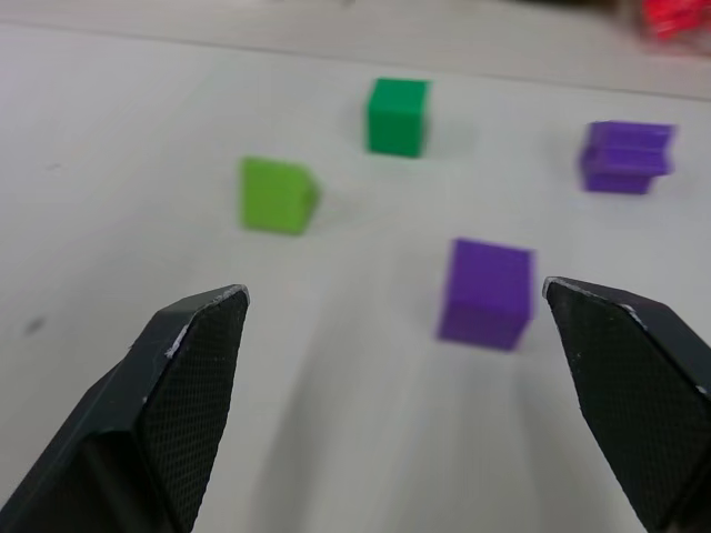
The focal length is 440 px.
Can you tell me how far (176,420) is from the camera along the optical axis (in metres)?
0.064

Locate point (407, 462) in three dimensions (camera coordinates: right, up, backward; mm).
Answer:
(17, -65, -141)

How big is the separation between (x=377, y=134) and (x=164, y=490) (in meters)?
0.206

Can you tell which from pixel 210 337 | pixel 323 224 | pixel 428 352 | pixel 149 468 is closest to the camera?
pixel 149 468

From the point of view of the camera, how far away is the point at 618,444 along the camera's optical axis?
0.075m

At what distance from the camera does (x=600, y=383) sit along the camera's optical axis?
80mm

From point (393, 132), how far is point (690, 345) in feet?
0.620

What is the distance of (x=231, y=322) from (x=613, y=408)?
0.244ft

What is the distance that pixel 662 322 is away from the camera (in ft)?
0.226

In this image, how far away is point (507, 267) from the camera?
0.497ft

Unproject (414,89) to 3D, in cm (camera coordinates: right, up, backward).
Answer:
(3.2, 9.3, -23.1)

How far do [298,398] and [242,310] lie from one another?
6.6cm

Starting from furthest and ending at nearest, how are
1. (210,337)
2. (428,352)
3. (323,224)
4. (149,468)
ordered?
(323,224), (428,352), (210,337), (149,468)

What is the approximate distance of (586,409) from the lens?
0.284ft

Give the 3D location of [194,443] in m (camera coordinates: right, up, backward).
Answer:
(-0.026, -0.030, -0.071)

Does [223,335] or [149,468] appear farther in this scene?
[223,335]

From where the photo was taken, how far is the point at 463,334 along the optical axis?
0.160m

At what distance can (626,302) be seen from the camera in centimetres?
7.5

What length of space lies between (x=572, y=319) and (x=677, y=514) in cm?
3.7

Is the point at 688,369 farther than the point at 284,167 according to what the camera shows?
No

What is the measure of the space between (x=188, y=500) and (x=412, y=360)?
0.355 ft

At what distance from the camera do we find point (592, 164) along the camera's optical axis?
8.49 inches

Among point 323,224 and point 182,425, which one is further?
point 323,224
